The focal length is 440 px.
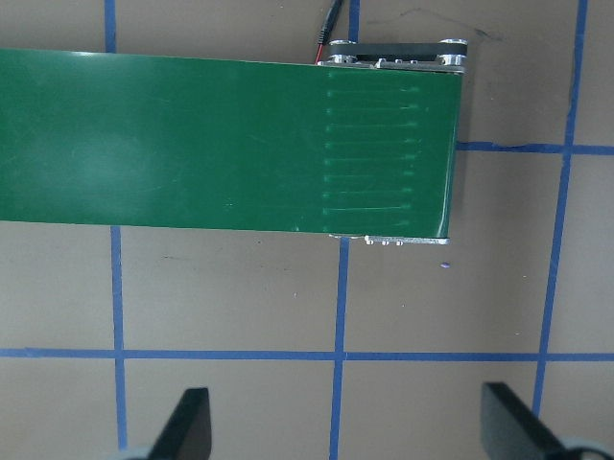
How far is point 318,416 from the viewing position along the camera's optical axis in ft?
1.70

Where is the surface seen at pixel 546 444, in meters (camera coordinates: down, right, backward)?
(0.053, 0.058, -0.109)

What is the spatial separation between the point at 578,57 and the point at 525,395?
0.38m

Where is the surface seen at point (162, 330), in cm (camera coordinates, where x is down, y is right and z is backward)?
(11.2, -16.4, -49.1)

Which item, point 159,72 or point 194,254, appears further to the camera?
point 194,254

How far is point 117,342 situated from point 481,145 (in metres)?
0.45

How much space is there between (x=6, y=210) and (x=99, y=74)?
149 mm

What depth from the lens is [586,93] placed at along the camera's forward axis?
0.47 meters

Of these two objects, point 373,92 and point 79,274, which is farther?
point 79,274

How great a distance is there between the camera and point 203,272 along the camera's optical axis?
0.48m

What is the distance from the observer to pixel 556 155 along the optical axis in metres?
0.48

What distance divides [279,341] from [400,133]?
0.26 meters

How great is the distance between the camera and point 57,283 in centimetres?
47.7

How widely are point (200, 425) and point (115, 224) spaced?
310 mm

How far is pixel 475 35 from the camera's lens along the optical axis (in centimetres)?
45.7

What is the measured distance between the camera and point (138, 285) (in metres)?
0.48

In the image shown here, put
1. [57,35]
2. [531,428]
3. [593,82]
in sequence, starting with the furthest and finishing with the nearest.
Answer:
[593,82] → [57,35] → [531,428]

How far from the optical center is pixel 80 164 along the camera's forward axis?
0.39 metres

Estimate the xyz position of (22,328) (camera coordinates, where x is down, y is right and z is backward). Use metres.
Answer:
(0.108, -0.315, -0.483)

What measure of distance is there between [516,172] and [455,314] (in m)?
0.17

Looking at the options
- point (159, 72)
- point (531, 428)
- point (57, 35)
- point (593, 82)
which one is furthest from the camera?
point (593, 82)

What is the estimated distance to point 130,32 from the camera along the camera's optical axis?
439 mm

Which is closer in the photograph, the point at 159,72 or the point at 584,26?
the point at 159,72
